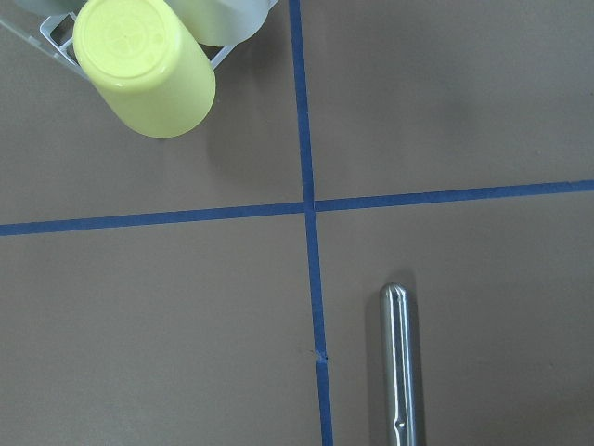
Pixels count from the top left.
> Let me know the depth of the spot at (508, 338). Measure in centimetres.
38.7 cm
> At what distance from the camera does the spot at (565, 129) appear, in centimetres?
38.2 cm
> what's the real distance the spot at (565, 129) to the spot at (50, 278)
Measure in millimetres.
478 mm
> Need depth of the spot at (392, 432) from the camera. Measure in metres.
0.376 m
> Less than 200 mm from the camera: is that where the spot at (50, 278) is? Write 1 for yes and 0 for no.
0
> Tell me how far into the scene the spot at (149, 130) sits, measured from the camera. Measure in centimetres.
28.6 cm
